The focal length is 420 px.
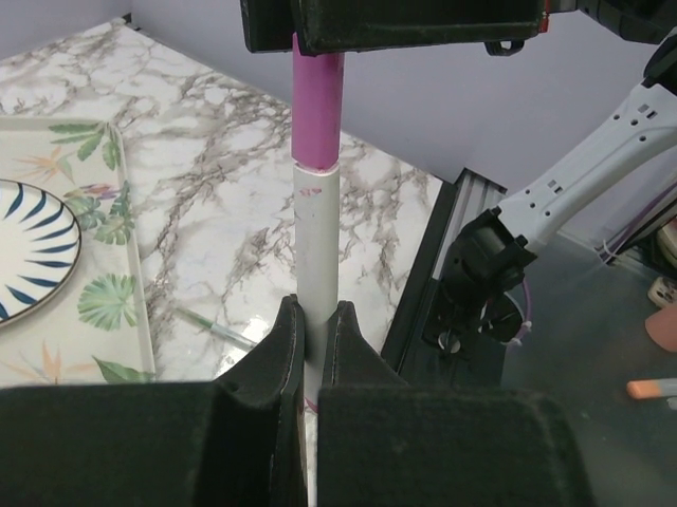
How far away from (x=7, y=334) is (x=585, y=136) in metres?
0.823

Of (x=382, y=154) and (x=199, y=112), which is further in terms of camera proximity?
(x=382, y=154)

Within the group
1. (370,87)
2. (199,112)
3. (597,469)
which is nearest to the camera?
(597,469)

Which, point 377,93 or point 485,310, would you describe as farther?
point 377,93

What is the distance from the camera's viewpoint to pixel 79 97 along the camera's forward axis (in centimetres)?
63.0

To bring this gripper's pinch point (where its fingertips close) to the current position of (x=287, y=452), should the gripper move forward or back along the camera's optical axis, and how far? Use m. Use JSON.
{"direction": "back", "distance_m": 0.088}

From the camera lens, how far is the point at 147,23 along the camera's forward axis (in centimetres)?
83.8

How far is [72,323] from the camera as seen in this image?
41.5 centimetres

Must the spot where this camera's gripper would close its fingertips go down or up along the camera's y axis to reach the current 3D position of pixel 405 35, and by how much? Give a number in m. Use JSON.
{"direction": "up", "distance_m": 0.069}

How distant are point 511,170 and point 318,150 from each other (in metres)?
0.746

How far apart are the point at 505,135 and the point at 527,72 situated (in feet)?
0.361

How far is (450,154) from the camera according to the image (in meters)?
0.785

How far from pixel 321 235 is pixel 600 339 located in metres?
0.658

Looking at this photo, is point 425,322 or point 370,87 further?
point 370,87

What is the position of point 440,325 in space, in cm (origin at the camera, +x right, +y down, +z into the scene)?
(13.1, 8.9, 54.6)

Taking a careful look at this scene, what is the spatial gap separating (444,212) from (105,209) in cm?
51.1

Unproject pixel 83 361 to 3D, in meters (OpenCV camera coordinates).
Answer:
(-0.250, 0.100, 0.397)

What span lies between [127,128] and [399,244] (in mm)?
445

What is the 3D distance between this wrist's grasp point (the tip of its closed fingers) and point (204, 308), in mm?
360

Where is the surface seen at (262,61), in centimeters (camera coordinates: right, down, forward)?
(-15.2, -38.2, 79.9)

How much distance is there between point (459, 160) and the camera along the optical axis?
2.573 ft

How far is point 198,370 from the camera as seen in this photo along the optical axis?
42.9 cm

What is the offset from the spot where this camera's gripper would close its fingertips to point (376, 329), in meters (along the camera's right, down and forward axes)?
(0.050, 0.070, 0.375)

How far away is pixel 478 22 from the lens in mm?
103

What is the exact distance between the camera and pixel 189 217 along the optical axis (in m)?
0.548

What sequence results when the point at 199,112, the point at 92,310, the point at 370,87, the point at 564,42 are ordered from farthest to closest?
the point at 370,87 → the point at 199,112 → the point at 564,42 → the point at 92,310

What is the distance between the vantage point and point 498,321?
0.583 meters
